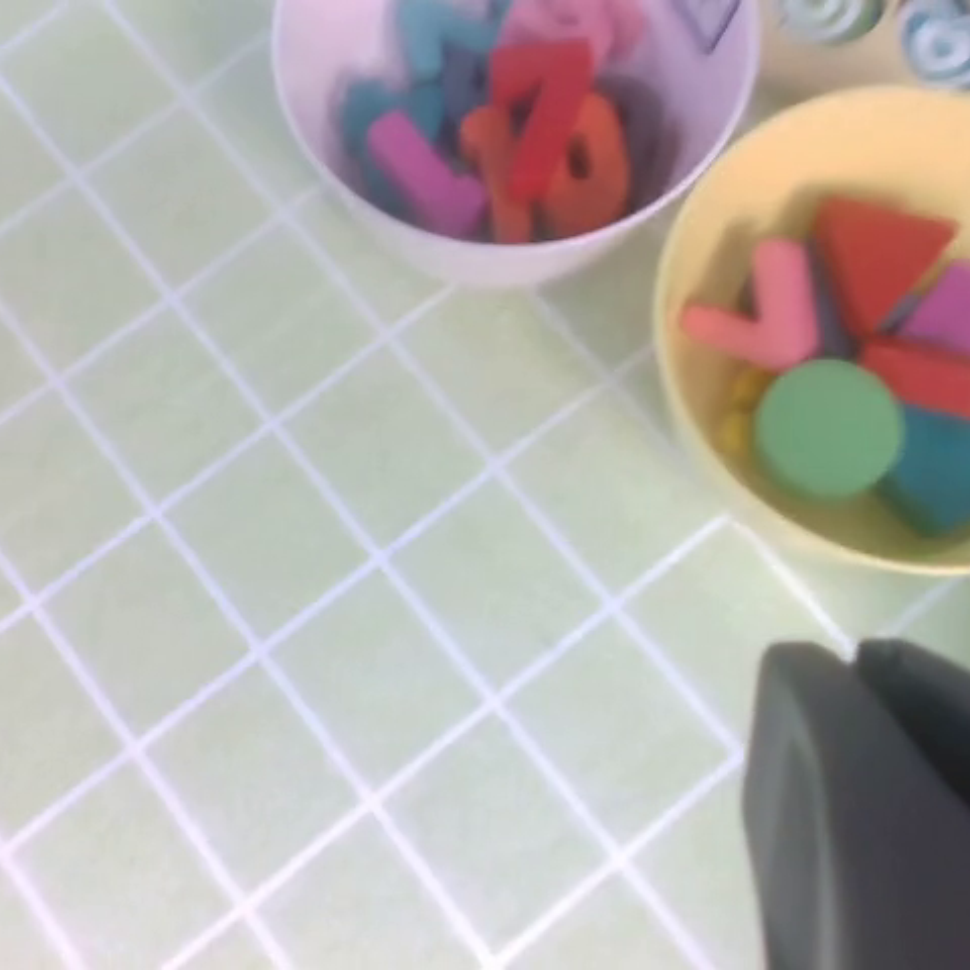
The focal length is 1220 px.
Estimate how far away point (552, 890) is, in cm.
28.9
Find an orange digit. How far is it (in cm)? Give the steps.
Position in the image: (587, 192)
Endpoints: (563, 160), (629, 187)
Size in the image = √((629 - 563)² + (187 - 160)²) = 71 px
Actual size ≈ 1.9 cm
Distance = focal length × actual size / size in the image = 1220 × 1.9 / 71 = 32.6 cm
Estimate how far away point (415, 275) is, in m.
0.339
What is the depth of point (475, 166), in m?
0.334
